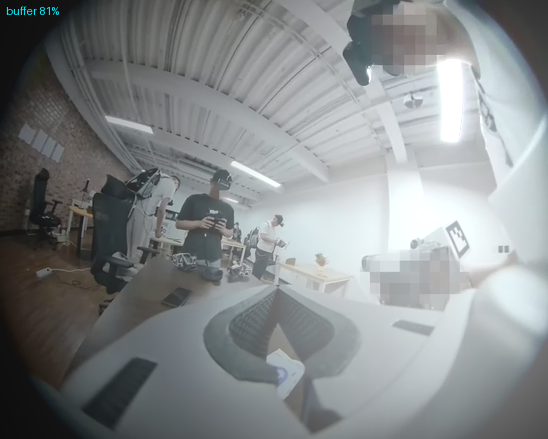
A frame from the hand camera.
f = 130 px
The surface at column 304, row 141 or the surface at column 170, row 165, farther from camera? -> The surface at column 170, row 165.
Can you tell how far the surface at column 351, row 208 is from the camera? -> About 2.28 metres.
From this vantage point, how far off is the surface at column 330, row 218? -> About 2.59 metres.
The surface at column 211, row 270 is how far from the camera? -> About 0.82 metres.
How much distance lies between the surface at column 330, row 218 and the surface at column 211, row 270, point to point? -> About 2.43 metres.
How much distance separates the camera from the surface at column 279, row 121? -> About 1.84 metres.
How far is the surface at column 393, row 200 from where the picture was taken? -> About 1.54 metres.
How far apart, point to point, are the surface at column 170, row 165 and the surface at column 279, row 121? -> About 3.71 metres.
